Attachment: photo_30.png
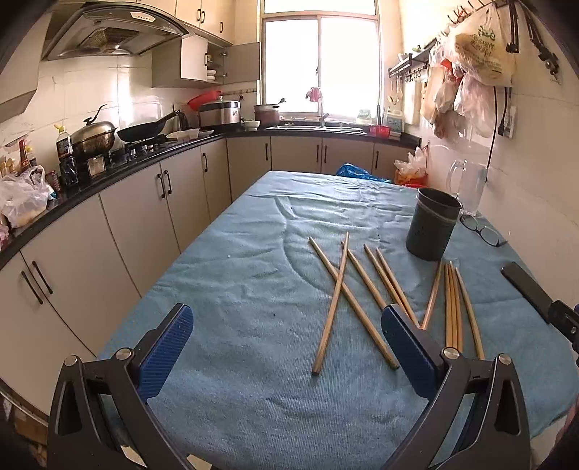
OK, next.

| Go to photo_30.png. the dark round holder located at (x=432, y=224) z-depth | 285 millimeters. |
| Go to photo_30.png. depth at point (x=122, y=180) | 696 millimeters. |
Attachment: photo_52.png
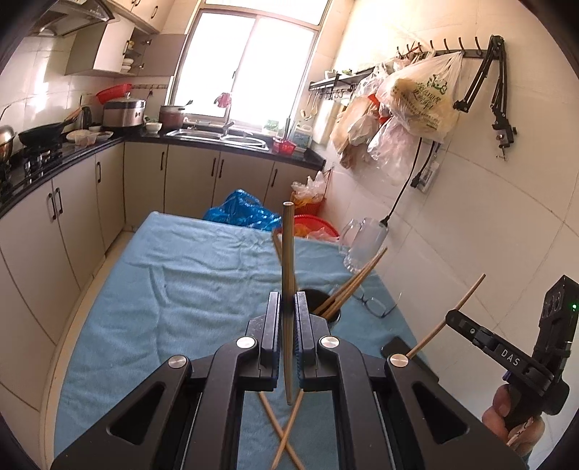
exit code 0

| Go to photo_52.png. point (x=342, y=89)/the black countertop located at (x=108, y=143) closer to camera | The black countertop located at (x=108, y=143). |
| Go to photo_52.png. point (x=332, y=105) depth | 1348 millimeters. |
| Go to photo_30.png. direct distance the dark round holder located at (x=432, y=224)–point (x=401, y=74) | 1822 millimeters. |
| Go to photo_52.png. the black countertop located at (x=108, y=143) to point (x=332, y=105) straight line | 1506 millimeters. |
